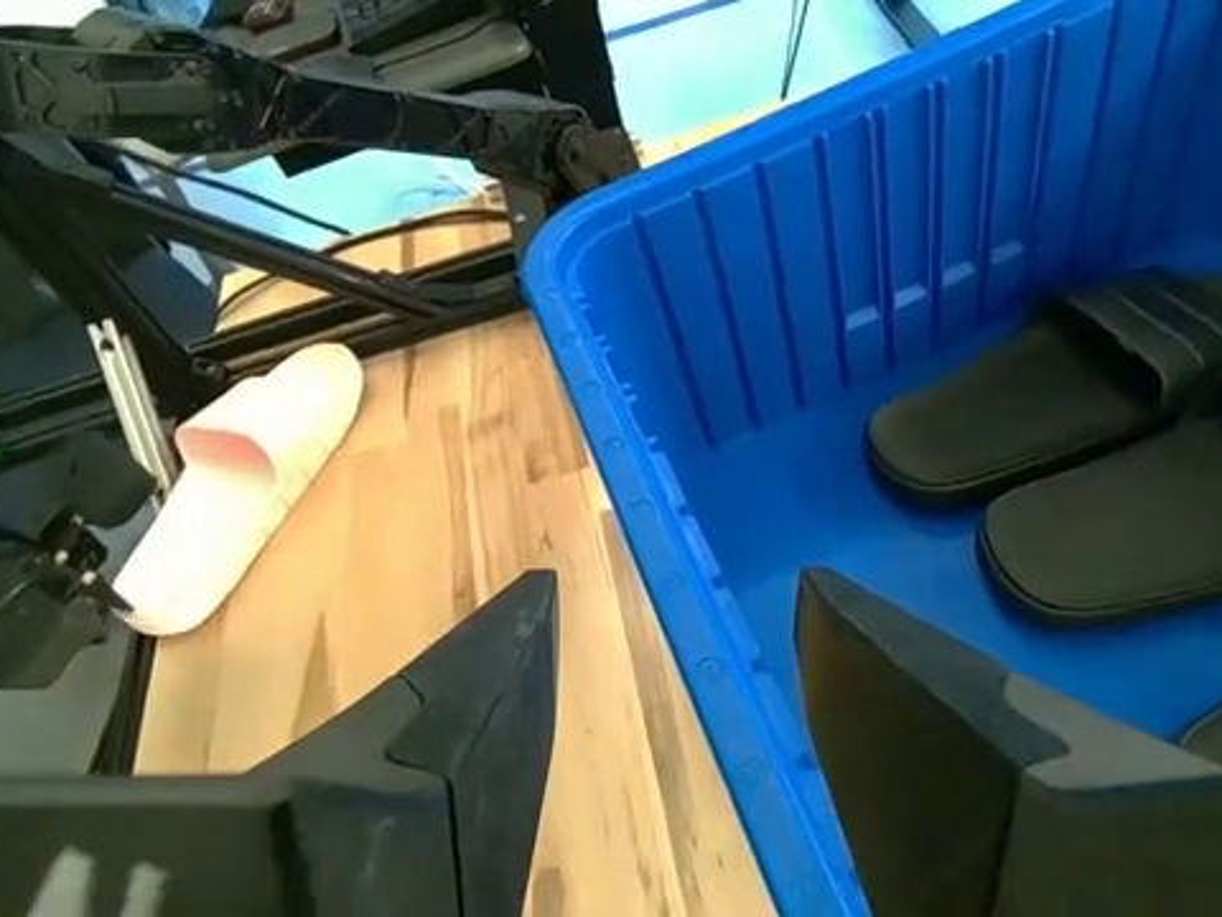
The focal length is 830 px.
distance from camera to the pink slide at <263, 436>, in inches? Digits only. 22.6
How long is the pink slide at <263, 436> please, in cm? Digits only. 24.5
